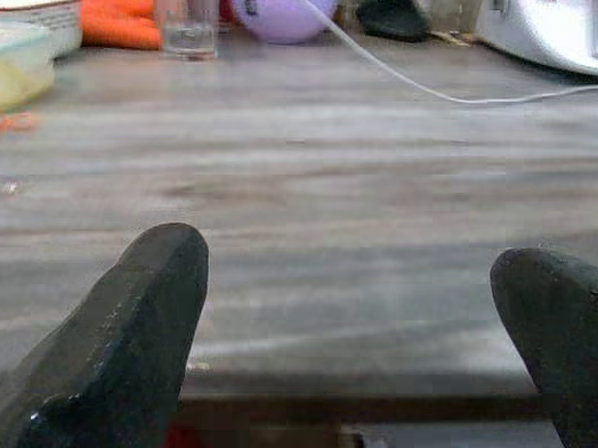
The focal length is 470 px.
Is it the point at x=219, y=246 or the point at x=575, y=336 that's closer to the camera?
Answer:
point at x=575, y=336
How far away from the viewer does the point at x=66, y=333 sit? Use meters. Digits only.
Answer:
0.065
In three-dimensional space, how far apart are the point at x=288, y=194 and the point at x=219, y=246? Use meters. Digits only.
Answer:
0.054
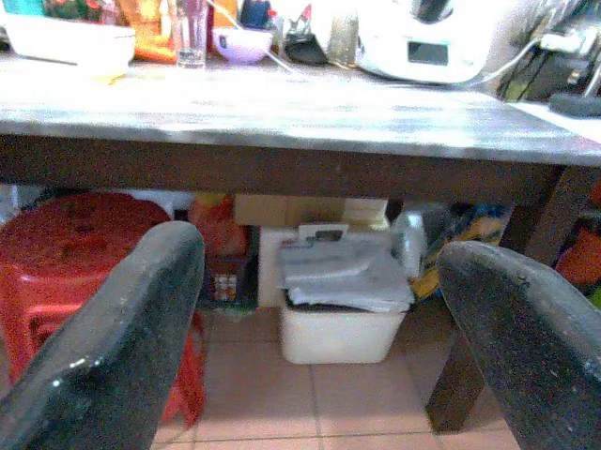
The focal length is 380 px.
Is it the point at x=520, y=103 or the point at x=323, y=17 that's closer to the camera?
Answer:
point at x=520, y=103
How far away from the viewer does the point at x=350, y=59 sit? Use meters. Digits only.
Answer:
0.940
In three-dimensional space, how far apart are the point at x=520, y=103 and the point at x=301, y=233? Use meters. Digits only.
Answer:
0.572
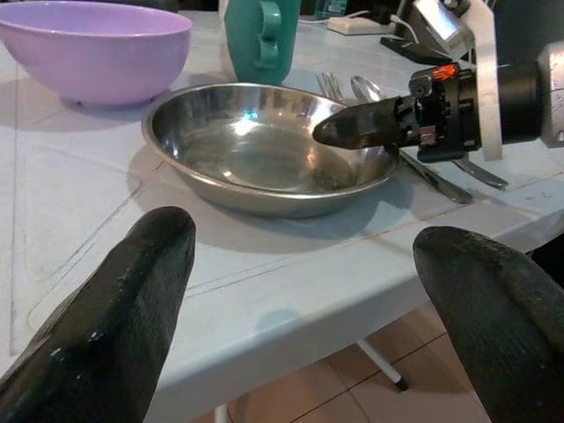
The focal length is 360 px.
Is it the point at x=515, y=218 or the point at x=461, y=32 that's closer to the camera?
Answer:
point at x=461, y=32
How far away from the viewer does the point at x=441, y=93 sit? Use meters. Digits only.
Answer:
0.207
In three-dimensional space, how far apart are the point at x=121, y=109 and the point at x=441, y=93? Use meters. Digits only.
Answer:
0.234
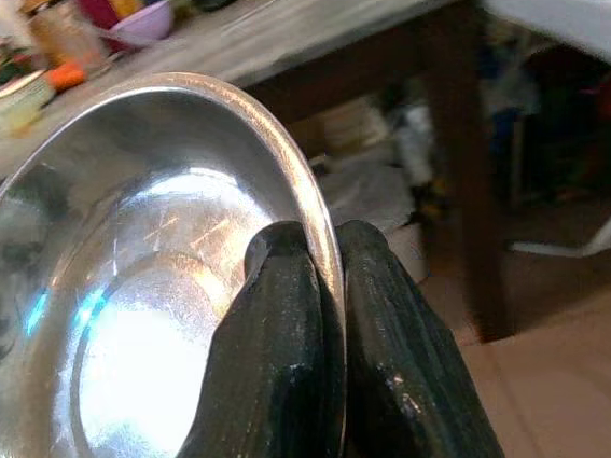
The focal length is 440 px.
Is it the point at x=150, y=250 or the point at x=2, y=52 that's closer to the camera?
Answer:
point at x=150, y=250
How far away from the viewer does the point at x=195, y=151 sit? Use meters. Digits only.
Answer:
0.140
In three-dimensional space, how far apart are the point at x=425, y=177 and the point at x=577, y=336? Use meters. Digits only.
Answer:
0.432
